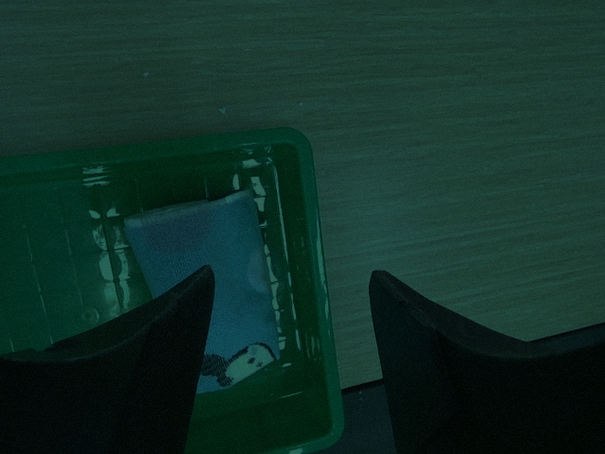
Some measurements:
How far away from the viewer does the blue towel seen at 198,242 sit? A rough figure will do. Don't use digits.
Twenty-five centimetres.
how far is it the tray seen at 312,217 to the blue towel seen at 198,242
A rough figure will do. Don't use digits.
Eight centimetres.
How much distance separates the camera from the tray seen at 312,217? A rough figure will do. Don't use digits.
Twenty-seven centimetres.
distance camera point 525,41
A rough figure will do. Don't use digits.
Thirty-six centimetres.
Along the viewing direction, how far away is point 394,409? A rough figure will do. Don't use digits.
Eleven centimetres.
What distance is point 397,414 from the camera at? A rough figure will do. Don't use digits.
Eleven centimetres.
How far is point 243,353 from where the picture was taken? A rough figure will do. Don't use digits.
Twenty-seven centimetres.
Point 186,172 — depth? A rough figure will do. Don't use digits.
Thirty centimetres.
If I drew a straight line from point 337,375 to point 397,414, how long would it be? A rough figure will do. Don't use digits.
Eighteen centimetres.
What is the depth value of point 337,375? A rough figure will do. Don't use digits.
Twenty-eight centimetres.
